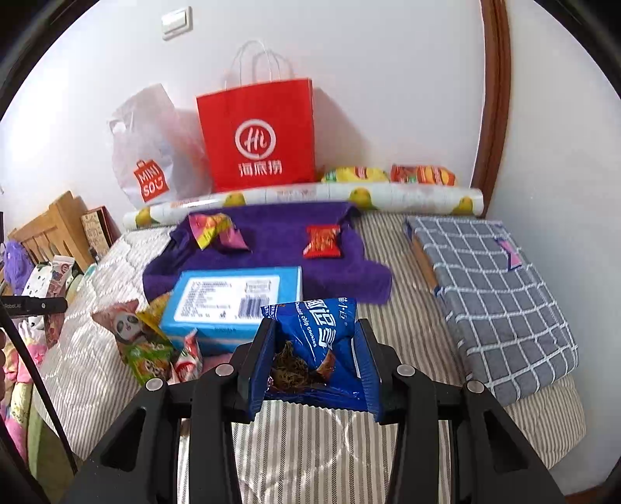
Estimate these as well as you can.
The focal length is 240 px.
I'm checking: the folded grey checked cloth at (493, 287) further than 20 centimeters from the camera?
Yes.
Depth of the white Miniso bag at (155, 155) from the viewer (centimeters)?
In this image, the depth of the white Miniso bag at (155, 155) is roughly 39.1 centimeters.
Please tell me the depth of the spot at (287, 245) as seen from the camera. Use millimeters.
In this image, the depth of the spot at (287, 245) is roughly 396 millimeters.
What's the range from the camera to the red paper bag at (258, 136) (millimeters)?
In camera coordinates, the red paper bag at (258, 136) has a depth of 413 millimeters.
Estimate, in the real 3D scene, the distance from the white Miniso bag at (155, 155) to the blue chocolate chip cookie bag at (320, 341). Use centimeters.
The straight-line distance between the white Miniso bag at (155, 155) and the blue chocolate chip cookie bag at (320, 341) is 52.3 centimeters.
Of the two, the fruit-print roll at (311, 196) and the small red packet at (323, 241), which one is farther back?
Of the two, the fruit-print roll at (311, 196) and the small red packet at (323, 241), the farther is the fruit-print roll.
